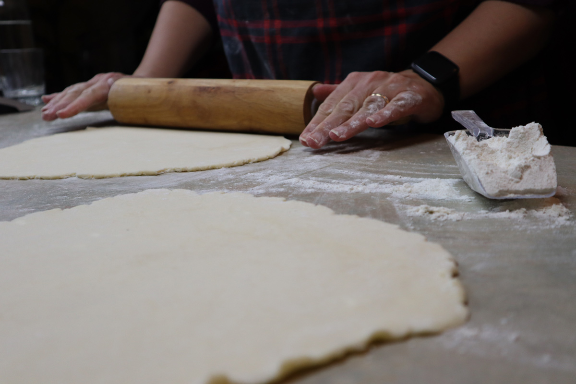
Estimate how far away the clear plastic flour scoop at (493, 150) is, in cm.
63.0
